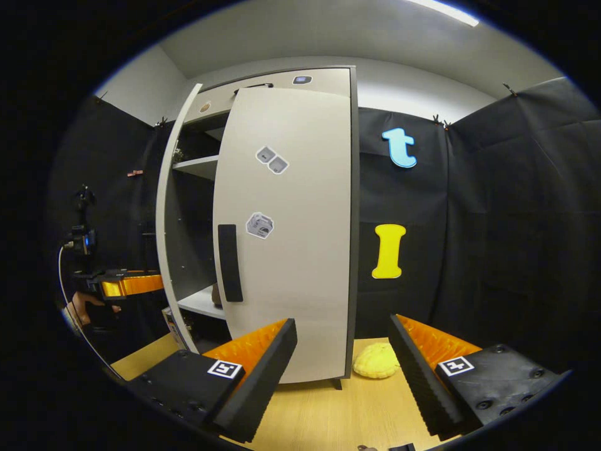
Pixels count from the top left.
the spot at [397, 160] depth value: 36.8 inches
depth reading for the spot at [429, 156]: 35.8 inches
the spot at [429, 156] / the shoe cabinet at [318, 81] distance: 34.0 inches
